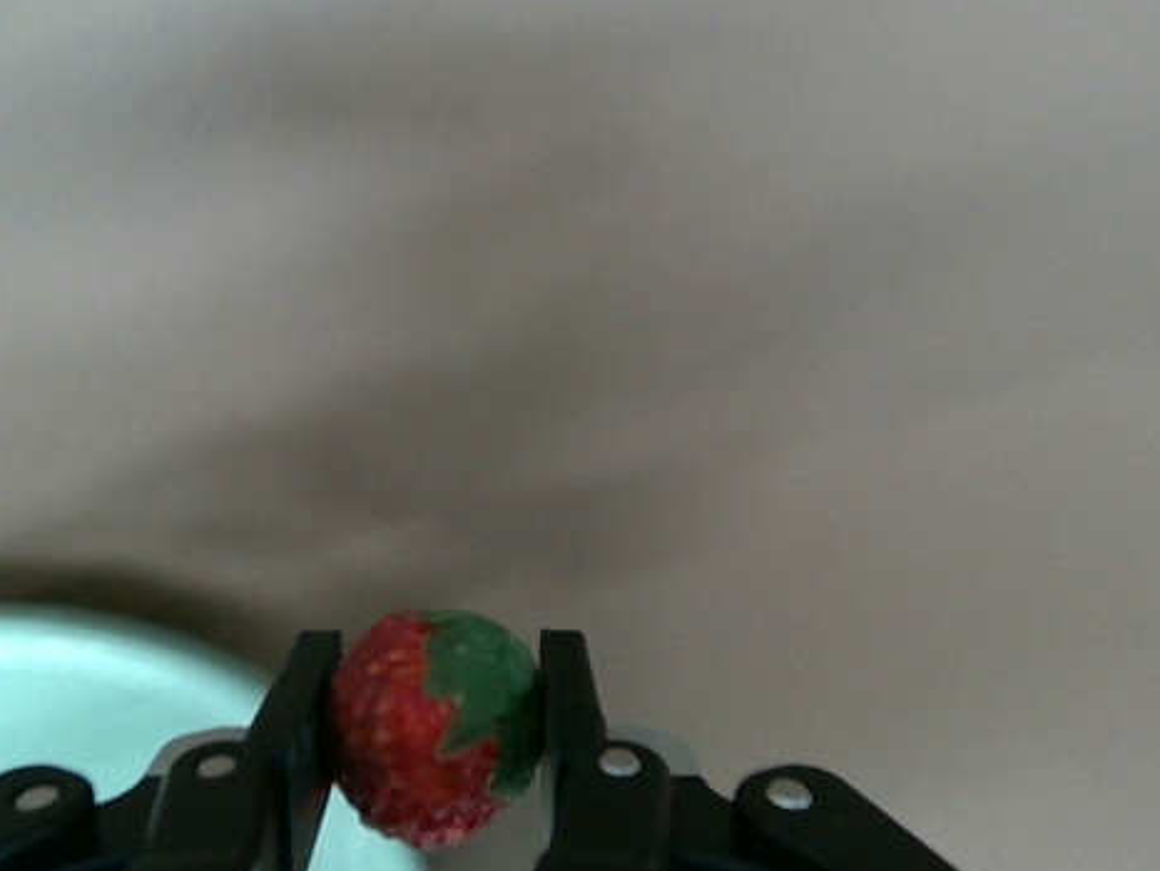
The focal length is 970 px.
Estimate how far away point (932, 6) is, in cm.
19.4
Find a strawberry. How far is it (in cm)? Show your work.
Location: (424, 727)
Opposite edges: (429, 613), (445, 844)
Span in the image = √((445 - 429)² + (844 - 613)²) = 232 px
True span ≈ 3.1 cm
Depth = focal length · true span / span in the image = 970 · 3.1 / 232 = 13.0 cm
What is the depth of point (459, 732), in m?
0.129
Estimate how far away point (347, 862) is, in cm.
23.5
